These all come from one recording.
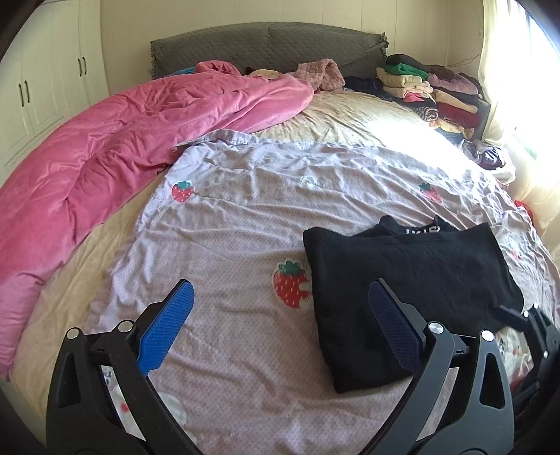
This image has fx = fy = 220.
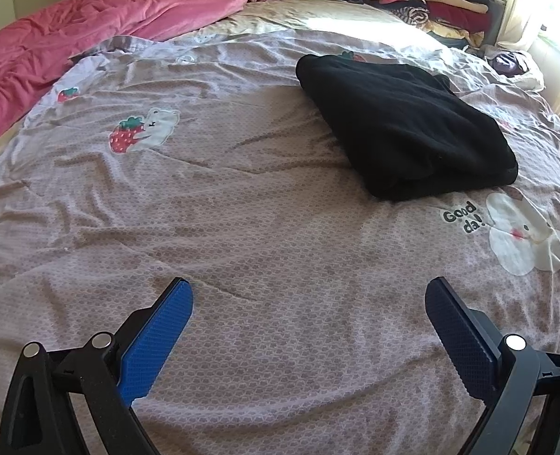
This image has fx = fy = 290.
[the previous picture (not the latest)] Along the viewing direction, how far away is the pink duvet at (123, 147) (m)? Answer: 0.461 meters.
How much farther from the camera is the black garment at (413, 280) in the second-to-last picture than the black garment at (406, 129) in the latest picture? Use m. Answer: 0.037 meters.
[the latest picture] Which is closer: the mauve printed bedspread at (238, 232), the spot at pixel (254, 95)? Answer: The mauve printed bedspread at (238, 232).
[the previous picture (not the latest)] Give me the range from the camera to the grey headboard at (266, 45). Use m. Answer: 1.363 meters.
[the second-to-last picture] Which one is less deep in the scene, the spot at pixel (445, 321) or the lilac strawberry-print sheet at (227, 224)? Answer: The spot at pixel (445, 321).
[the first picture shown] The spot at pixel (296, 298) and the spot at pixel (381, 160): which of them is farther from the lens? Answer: The spot at pixel (381, 160).
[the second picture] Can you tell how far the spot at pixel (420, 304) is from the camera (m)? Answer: 0.172 meters.
